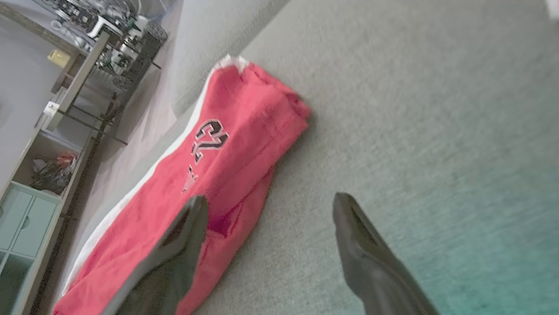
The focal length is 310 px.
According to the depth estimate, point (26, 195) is 71.2 inches from the camera.
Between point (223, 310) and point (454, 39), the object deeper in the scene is point (223, 310).
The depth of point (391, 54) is 6.9 inches.
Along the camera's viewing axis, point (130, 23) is 91.4 inches out.
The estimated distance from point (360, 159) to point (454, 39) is 2.8 inches.
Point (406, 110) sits 6.0 inches from the camera.
